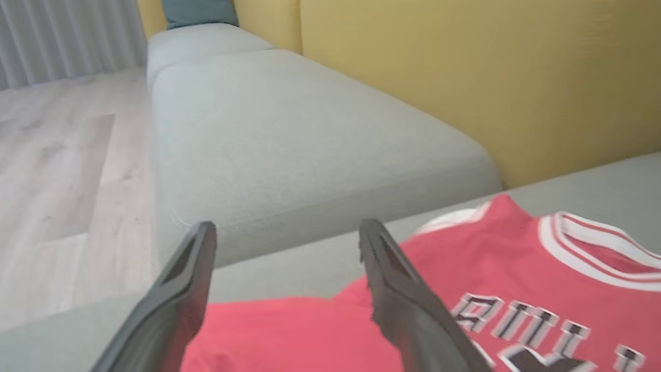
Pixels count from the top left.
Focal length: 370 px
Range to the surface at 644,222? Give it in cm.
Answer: 38.2 centimeters
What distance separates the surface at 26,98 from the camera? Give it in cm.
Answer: 239.9 centimeters
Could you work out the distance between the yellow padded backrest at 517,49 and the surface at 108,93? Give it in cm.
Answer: 253.4 centimeters
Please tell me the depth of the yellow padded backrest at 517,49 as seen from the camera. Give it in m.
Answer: 0.614 meters
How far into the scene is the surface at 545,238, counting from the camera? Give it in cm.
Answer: 34.6 centimeters
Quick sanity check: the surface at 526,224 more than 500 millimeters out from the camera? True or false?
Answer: False
